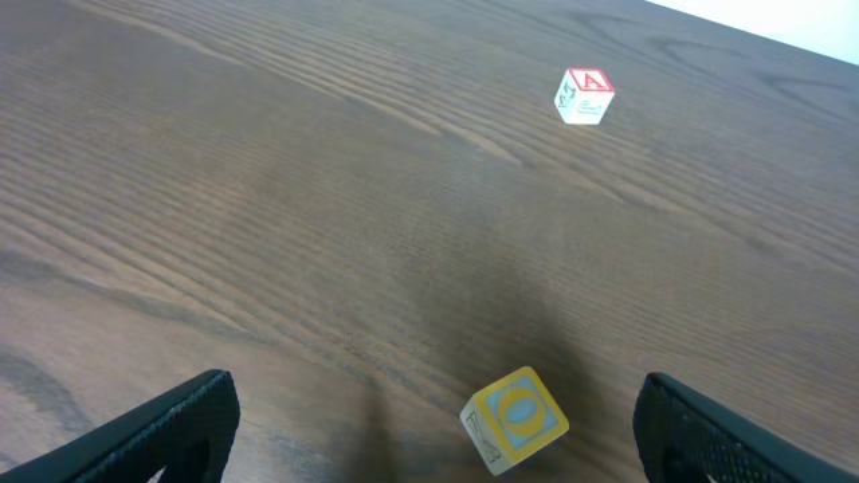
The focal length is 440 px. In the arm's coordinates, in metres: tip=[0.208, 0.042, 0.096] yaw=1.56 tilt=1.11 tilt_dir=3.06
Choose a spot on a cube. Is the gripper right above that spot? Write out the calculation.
Cube: pixel (514, 420)
Going straight down, the gripper lands at: (392, 478)
Offset right in the picture ≈ 0.045 m
Offset up in the picture ≈ 0.016 m
Picture right, in the arm's axes = (cos(yaw), sin(yaw)) = (cos(1.56), sin(1.56)) = (0.011, 1.000)
Picture up, in the arm's axes = (-sin(yaw), cos(yaw)) = (-1.000, 0.011)
Move = offset right × picture right + offset up × picture up = 0.045 × (0.011, 1.000) + 0.016 × (-1.000, 0.011) = (-0.016, 0.045) m
Target = tip + move = (0.208, 0.042) + (-0.016, 0.045) = (0.192, 0.087) m
Length of the move = √((-0.016)² + 0.045²) = 0.048 m
Lined up (within 0.02 m)? 0.048 ≥ 0.02, so no
